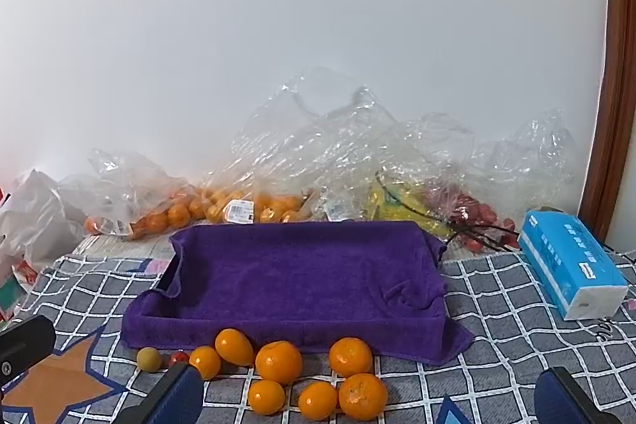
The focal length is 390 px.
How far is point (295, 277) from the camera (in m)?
0.493
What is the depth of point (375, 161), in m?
0.568
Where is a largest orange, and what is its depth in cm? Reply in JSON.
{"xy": [362, 396], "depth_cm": 31.4}
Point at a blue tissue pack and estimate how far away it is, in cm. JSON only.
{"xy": [574, 263], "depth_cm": 41.5}
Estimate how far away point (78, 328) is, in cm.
39.4
